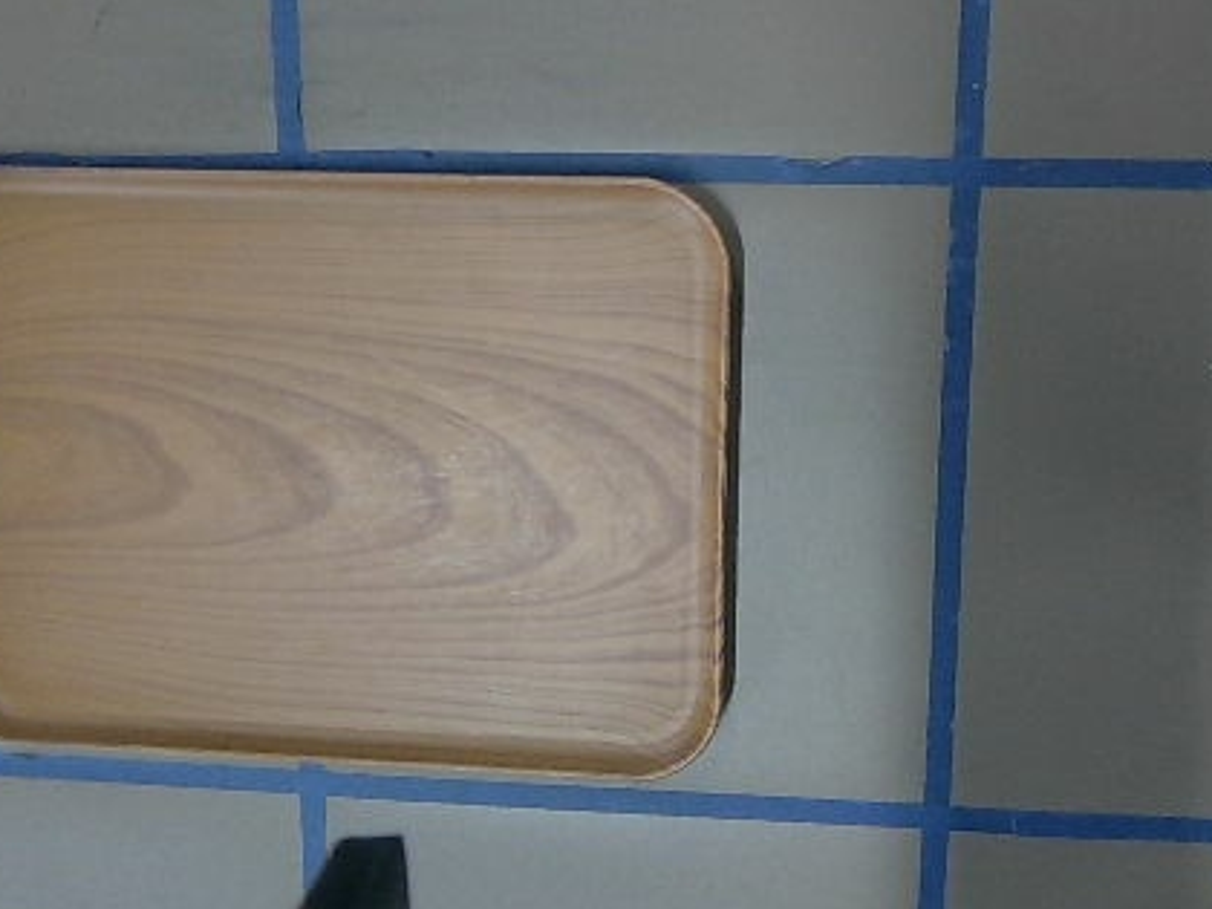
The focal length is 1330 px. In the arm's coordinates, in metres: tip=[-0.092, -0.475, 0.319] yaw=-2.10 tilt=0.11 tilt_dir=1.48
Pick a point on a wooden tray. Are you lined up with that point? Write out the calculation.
Wooden tray: pixel (313, 466)
Going straight down, the gripper lands at: (826, 410)
Offset right in the picture ~ -0.190 m
Offset up in the picture ~ -0.023 m
Picture right, in the arm's axes = (cos(yaw), sin(yaw)) = (cos(-2.10), sin(-2.10)) = (-0.505, -0.863)
Picture up, in the arm's axes = (-sin(yaw), cos(yaw)) = (0.863, -0.505)
Move = offset right * picture right + offset up * picture up = -0.190 * (-0.505, -0.863) + (-0.023) * (0.863, -0.505) = (0.076, 0.176) m
New position = tip + move = (-0.092, -0.475) + (0.076, 0.176) = (-0.016, -0.299) m
Distance to move = sqrt(0.076**2 + 0.176**2) = 0.192 m
Lined up (within 0.02 m)? 0.192 >= 0.02, so no
